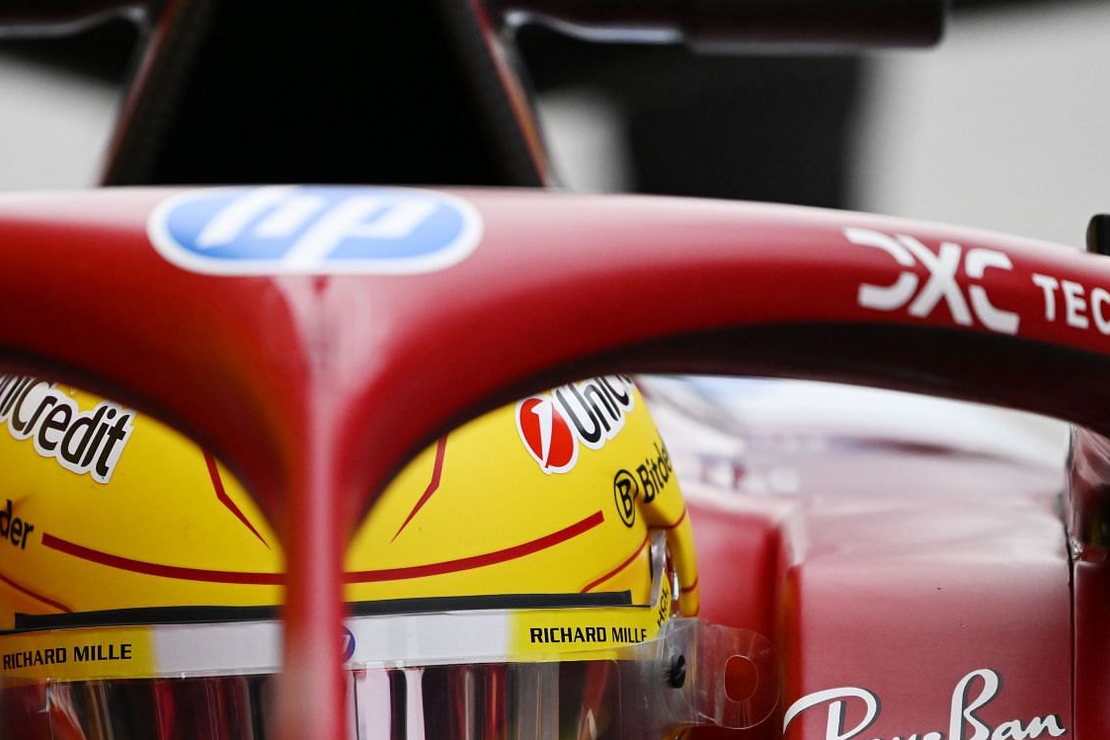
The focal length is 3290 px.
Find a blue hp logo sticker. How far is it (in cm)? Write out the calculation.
Position in the image: (315, 230)
Edge pixels: (152, 230), (478, 230)
Span in the image = 478 - 152 = 326 px
Real span ≈ 9.1 cm
Distance = focal length × real span / span in the image = 3290 × 9.1 / 326 = 91.8 cm
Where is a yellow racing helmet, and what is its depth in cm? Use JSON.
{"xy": [433, 635], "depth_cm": 111.3}
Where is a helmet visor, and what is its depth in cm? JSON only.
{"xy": [402, 705], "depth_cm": 110.5}
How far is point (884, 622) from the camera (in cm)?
123.4
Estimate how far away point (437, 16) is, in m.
1.51
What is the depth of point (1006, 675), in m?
1.22
